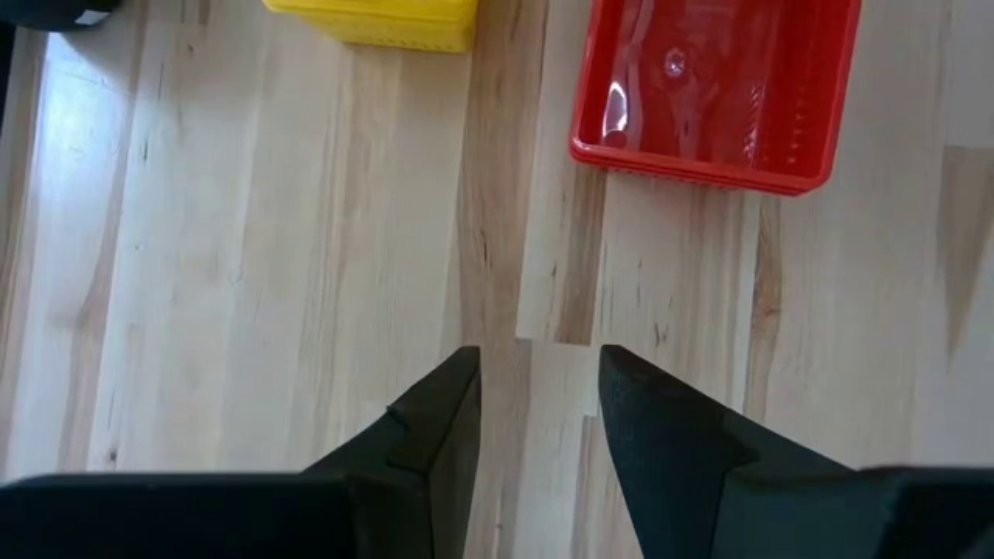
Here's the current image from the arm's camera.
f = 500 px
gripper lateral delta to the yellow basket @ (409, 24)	6cm to the left
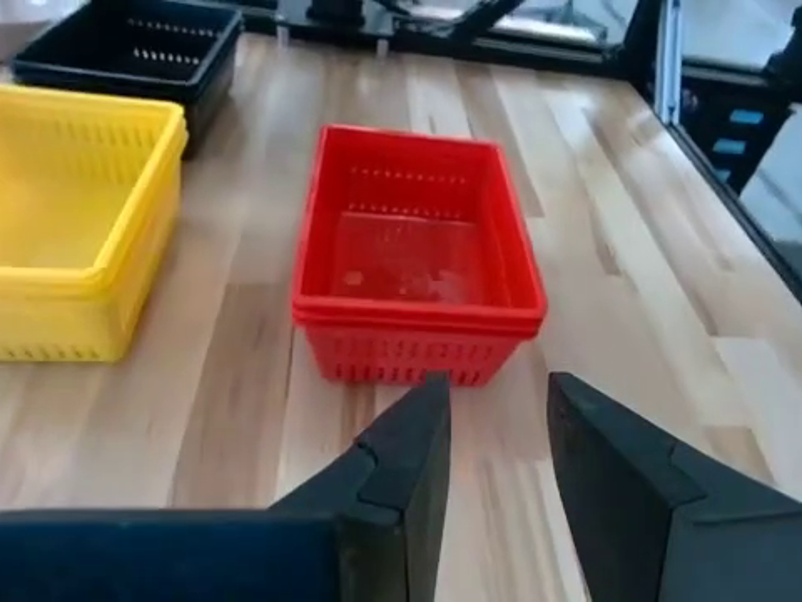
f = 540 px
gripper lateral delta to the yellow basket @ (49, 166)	27cm to the left
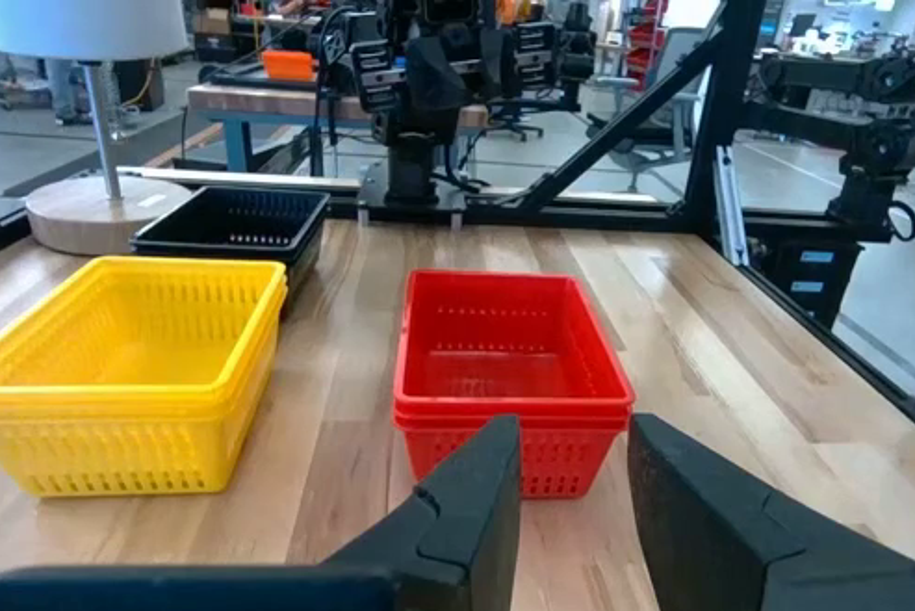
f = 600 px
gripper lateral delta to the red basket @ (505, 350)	3cm to the left
